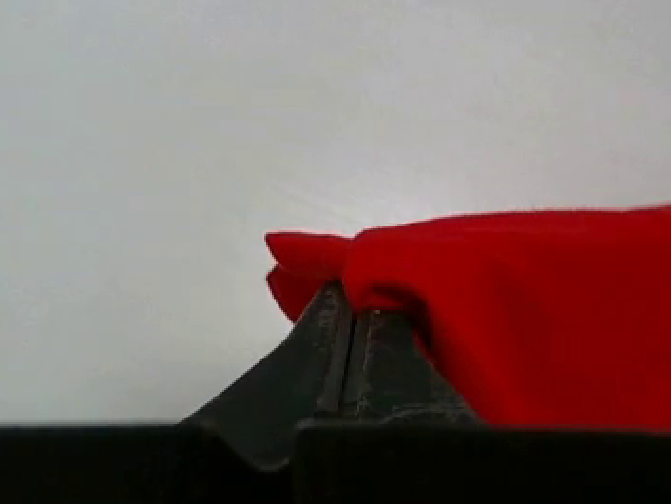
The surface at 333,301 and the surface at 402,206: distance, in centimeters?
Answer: About 32.4cm, straight-line.
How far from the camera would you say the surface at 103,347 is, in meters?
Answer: Depth: 0.433m.
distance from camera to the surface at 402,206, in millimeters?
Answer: I'd estimate 452mm.
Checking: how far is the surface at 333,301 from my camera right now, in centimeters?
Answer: 13.3cm from the camera.
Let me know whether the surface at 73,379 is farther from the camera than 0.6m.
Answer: No
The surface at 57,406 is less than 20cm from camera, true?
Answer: No
